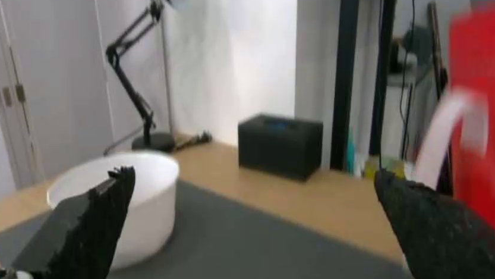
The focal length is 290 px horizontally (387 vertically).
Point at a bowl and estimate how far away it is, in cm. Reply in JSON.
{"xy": [150, 219], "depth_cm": 48.3}
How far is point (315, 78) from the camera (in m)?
0.909
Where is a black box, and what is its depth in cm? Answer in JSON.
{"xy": [277, 145], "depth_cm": 75.4}
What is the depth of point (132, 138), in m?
1.309
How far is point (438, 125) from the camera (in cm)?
20.2
